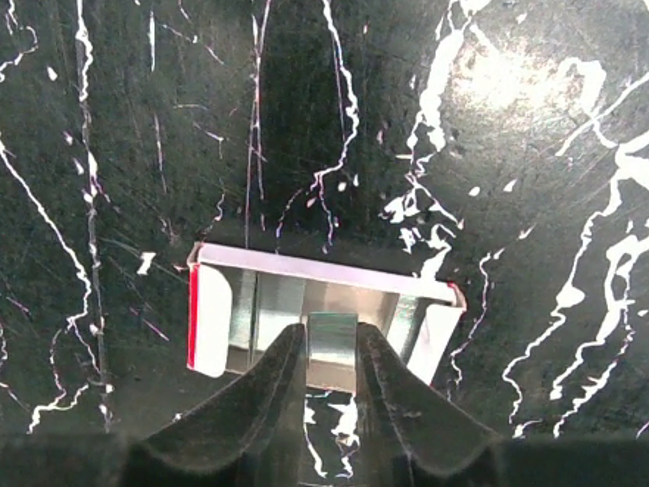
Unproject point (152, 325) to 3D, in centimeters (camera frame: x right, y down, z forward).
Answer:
(-5.0, 2.4, 16.9)

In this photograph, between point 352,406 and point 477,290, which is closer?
point 477,290

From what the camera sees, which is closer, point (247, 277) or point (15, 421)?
point (247, 277)

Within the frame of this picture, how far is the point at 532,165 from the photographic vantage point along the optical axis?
0.134 metres

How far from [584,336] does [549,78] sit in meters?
0.077

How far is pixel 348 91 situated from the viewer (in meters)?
0.127

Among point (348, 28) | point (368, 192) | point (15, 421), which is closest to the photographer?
point (348, 28)

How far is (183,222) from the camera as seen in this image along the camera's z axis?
0.149 meters

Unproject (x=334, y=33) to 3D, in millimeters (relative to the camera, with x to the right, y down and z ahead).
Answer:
(2, -43, 120)

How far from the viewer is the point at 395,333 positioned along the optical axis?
15.6 cm

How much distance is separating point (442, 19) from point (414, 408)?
0.077 meters

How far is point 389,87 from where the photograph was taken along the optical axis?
0.126 meters

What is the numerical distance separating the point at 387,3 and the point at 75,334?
128mm

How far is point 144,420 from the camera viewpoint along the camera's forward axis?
19.3 centimetres

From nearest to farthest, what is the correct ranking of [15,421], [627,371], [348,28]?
[348,28] < [627,371] < [15,421]

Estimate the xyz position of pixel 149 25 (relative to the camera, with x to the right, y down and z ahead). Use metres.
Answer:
(-0.036, -0.045, 0.122)

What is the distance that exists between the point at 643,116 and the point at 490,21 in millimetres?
41

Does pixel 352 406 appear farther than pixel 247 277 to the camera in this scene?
Yes

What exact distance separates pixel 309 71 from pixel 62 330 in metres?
0.109

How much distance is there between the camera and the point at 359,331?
0.143m

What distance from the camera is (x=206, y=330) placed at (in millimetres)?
153

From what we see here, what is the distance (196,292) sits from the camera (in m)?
0.148

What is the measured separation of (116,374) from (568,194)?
14.2 centimetres
